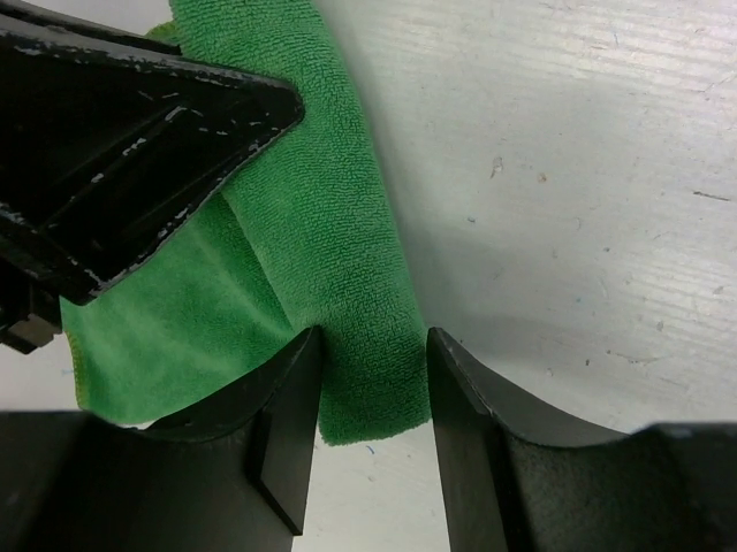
Report the depth value at the spot at pixel 123,488.
1) 1.0 inches
2) 2.6 inches
3) 1.6 inches
4) 0.6 inches
3)
How far off is the spot at pixel 647,307 from the spot at pixel 666,186?
1) 1.6 inches
2) 2.5 inches
1)
How much further from the lens than the spot at pixel 593,498 is the spot at pixel 666,186?
1) 3.7 inches
2) 1.9 inches
3) 7.1 inches
1)
Tell me if the spot at pixel 647,307 is beyond 4 inches from the camera.
1) No
2) Yes
2)
